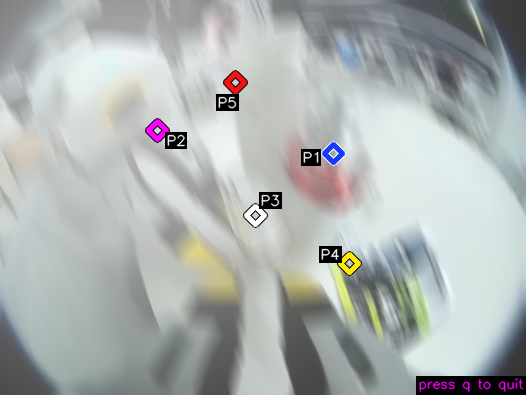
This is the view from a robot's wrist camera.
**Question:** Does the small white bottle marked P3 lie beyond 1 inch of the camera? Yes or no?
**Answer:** Yes

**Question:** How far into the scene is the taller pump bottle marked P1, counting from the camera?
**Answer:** The taller pump bottle marked P1 is at a depth of 2.6 inches.

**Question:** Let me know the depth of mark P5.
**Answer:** Relative to the camera, mark P5 sits at a depth of 3.6 inches.

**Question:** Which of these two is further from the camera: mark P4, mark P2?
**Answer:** Measured from the camera, the farther of mark P4 and mark P2 is mark P4.

